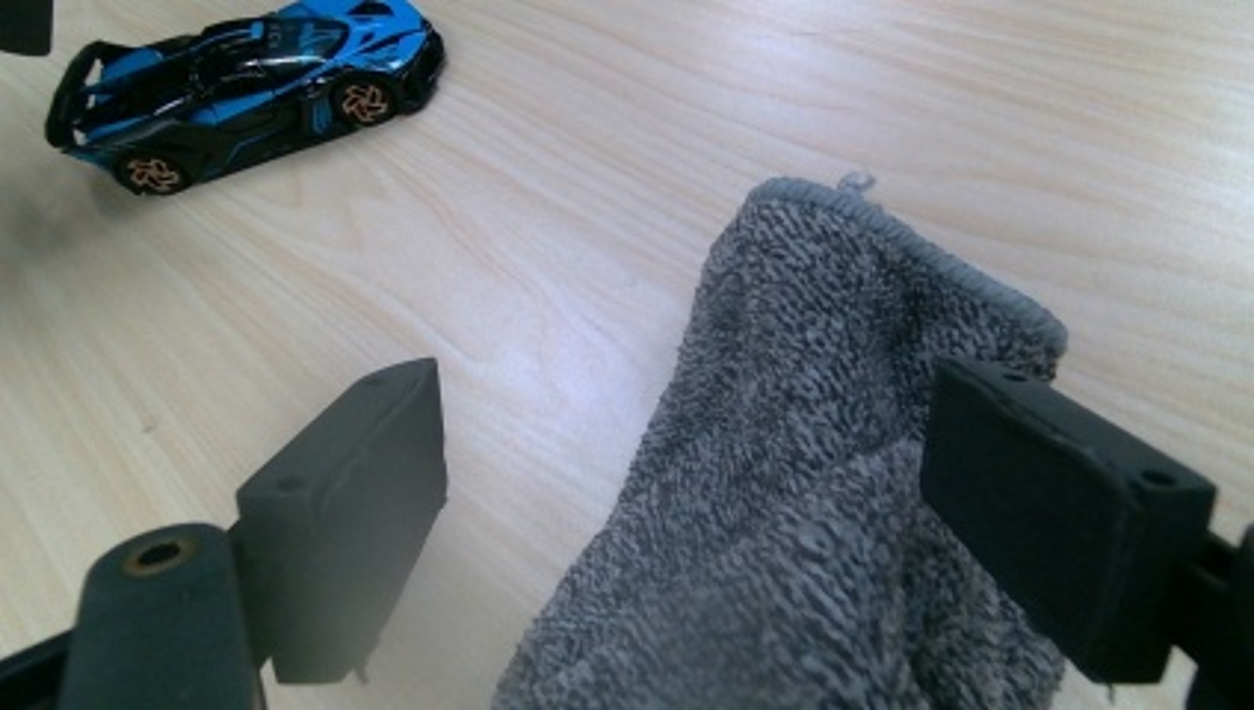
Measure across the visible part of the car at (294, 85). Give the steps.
Physical size ≈ 15.2 cm
Edge pixels: (45, 135), (446, 56)
Size in the image = √((446 - 45)² + (135 - 56)²) = 409 px
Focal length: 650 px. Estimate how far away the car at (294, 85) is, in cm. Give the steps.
Depth = focal length · physical size / size in the image = 650 · 15.2 / 409 = 24.2 cm
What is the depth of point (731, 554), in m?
0.104
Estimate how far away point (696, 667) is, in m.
0.099
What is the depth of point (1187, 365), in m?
0.158
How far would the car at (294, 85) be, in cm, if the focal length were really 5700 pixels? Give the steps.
Depth = focal length · physical size / size in the image = 5700 · 15.2 / 409 = 211.8 cm
